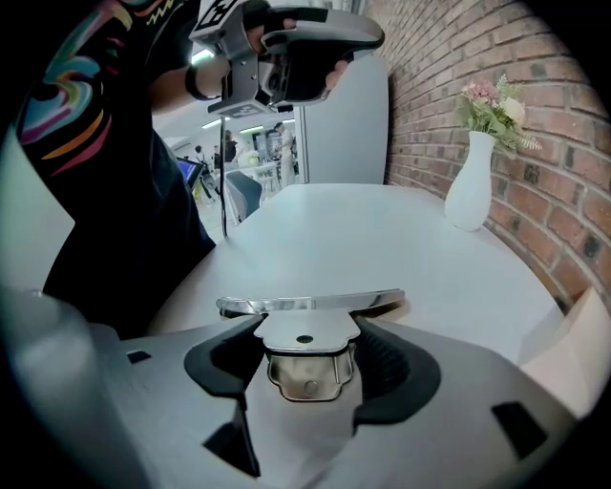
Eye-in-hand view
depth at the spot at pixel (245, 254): 8.2 inches.
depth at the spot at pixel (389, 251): 7.5 inches.
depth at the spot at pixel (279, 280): 6.4 inches.
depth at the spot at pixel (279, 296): 5.6 inches.
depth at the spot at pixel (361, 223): 10.4 inches.
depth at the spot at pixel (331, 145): 31.3 inches.
